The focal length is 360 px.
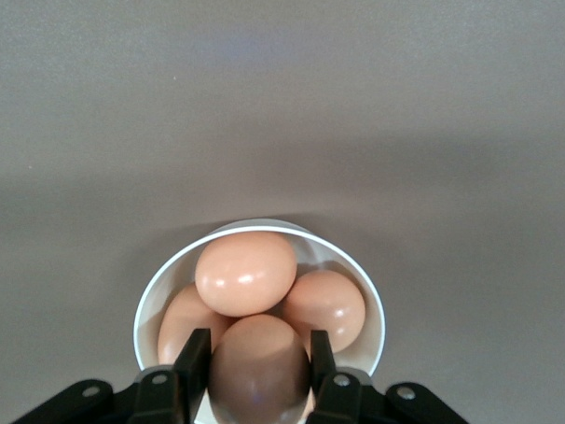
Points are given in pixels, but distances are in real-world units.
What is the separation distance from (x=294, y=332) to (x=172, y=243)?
0.087m

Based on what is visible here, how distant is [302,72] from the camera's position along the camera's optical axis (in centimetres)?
17.5

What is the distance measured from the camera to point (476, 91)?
18.3 cm

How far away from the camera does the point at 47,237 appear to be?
193mm

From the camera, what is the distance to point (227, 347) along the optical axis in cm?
14.3

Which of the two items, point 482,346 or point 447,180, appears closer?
point 447,180

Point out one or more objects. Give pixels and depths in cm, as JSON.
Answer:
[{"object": "orange-brown egg", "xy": [258, 374], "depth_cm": 13.2}, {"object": "bowl", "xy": [158, 290], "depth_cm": 16.8}]

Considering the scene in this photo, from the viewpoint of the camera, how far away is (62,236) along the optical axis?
19.3cm

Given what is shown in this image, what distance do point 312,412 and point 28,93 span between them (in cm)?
18.5

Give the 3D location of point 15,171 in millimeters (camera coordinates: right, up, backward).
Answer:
(-134, 20, -181)

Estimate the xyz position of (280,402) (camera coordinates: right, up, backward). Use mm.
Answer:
(-1, -70, -130)

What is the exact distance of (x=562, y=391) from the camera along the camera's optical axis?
248 millimetres

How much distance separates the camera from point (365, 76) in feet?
0.583

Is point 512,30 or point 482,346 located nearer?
point 512,30

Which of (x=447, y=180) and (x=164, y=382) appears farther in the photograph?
(x=447, y=180)

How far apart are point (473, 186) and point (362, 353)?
109 millimetres

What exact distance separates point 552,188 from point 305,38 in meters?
0.161

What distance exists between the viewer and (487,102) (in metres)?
0.185
